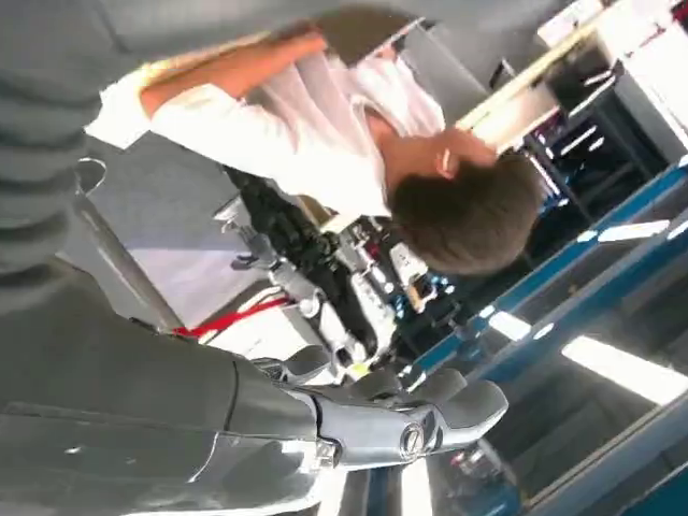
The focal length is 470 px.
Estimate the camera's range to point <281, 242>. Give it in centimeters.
Roughly 213.5 cm.

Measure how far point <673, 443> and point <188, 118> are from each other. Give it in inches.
Best guess: 97.5 in.

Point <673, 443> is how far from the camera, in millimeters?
2035 mm or so.

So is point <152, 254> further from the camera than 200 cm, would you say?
Yes

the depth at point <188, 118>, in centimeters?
Looks like 64.3 cm.

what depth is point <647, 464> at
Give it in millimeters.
The depth is 2046 mm.

